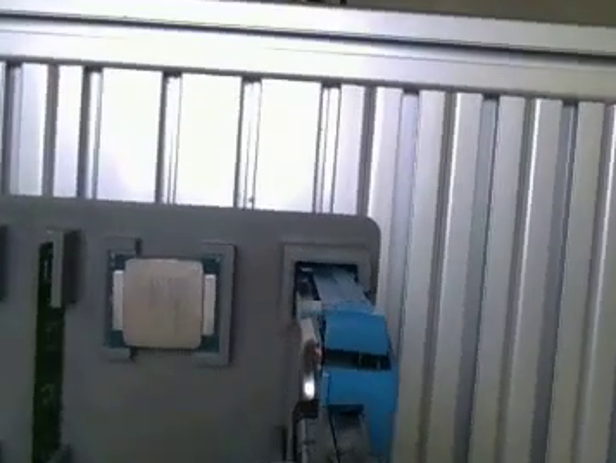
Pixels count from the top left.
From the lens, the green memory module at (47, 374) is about 12.4 inches away.
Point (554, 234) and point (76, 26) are 10.3 inches apart.
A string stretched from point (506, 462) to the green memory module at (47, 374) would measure 9.1 inches.
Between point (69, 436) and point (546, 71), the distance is 11.7 inches.
